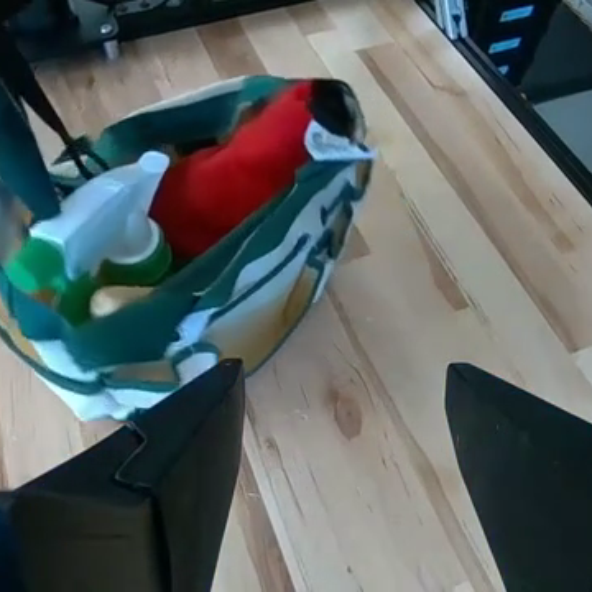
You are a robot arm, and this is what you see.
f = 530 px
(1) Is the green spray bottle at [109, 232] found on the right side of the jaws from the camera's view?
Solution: no
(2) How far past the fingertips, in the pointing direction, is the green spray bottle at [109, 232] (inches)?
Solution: Ignoring sideways offset, the green spray bottle at [109, 232] is ahead of the fingertips along the gripper's pointing direction by 4.0 in.
